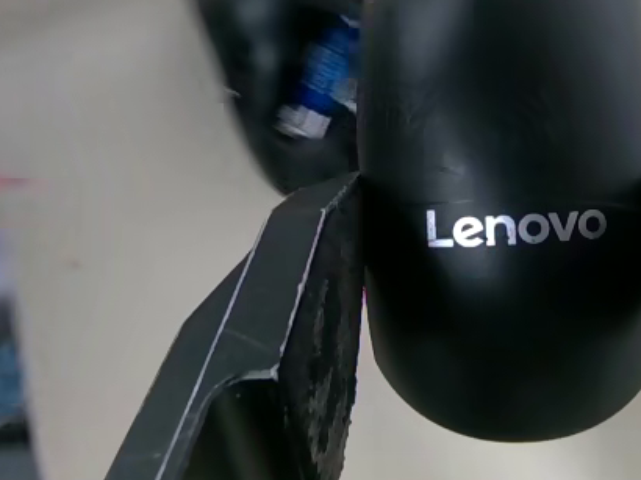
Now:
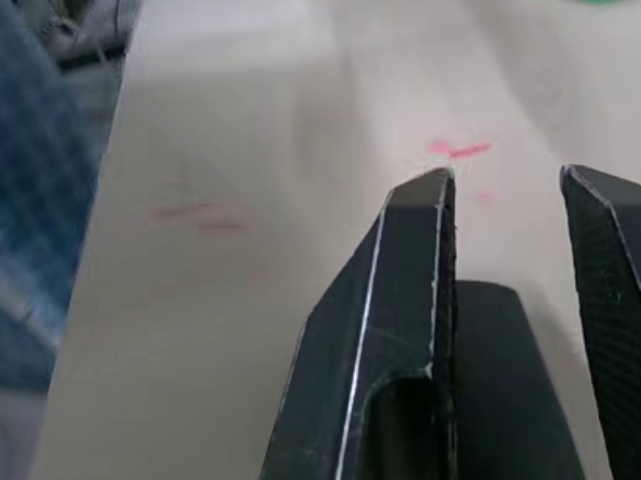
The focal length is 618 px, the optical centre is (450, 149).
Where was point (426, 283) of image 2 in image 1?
on the gripper
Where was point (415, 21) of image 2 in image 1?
out of view
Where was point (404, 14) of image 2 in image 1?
out of view
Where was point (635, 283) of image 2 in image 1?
on the gripper
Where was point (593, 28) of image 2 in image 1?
out of view
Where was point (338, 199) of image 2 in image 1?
out of view
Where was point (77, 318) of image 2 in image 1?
out of view
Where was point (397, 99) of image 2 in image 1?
out of view
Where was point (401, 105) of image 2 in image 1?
out of view
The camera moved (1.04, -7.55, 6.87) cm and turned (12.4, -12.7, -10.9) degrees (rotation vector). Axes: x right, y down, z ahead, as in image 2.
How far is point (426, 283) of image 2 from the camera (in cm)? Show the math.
In image 1: it moves with the camera, so can't triangulate
Estimated depth ~ 6.6 cm
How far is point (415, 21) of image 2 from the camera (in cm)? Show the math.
In image 1: out of view, so can't triangulate
Estimated depth ~ 27.4 cm
